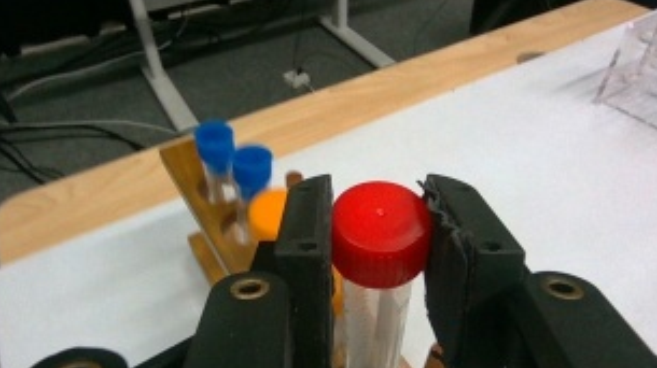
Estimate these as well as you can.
When rendering a z-buffer whose values increase with distance from the camera, which has the smaller value, the blue cap near (x=214, y=143) or the red screw cap near (x=380, y=216)?
The red screw cap.
If the arm is centered on the red screw cap near (x=380, y=216) and needs to be centered on the blue cap near (x=214, y=143), does it move right or left in the camera view?
Left.
If the camera panned left, would the blue cap near (x=214, y=143)'s distance from the centre of the view grow?
No.
